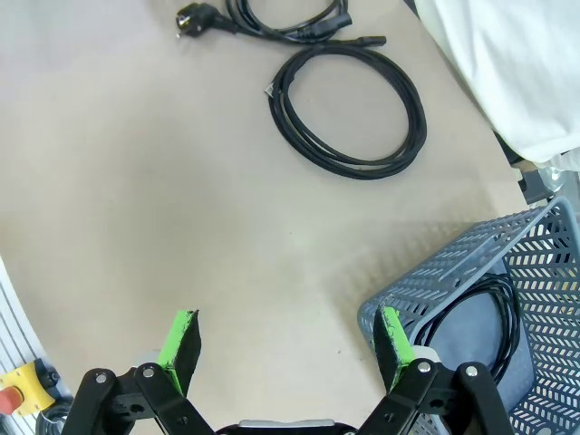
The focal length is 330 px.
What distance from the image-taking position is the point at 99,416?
6.8 cm

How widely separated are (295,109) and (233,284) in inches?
7.30

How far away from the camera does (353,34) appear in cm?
34.1

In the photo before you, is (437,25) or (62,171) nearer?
(62,171)

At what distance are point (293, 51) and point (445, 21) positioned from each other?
207 millimetres

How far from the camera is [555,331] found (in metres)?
0.294

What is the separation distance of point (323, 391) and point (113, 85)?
39.1cm

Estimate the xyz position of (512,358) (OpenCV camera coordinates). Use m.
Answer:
(0.301, 0.180, 0.345)

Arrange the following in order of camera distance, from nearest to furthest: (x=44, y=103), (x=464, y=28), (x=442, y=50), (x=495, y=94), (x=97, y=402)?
(x=97, y=402) < (x=44, y=103) < (x=464, y=28) < (x=495, y=94) < (x=442, y=50)

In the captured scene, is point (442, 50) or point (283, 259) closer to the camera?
point (283, 259)

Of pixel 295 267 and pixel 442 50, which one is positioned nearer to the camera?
pixel 295 267

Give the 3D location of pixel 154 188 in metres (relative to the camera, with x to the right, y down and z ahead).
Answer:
(-0.130, -0.035, 0.295)

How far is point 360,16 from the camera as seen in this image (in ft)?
1.132

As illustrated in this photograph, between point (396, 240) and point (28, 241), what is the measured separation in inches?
15.48

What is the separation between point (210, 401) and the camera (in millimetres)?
288

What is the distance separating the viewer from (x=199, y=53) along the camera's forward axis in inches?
12.21

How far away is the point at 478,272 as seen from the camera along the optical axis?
0.212m

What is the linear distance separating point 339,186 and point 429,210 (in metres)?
0.108

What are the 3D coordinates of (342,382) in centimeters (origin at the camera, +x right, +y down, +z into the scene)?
(5.4, 16.3, 31.1)

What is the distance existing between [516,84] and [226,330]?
436 millimetres

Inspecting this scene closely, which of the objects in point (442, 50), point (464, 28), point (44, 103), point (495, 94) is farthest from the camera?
point (442, 50)

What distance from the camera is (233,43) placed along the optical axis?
31.6 centimetres

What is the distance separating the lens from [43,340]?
0.262m
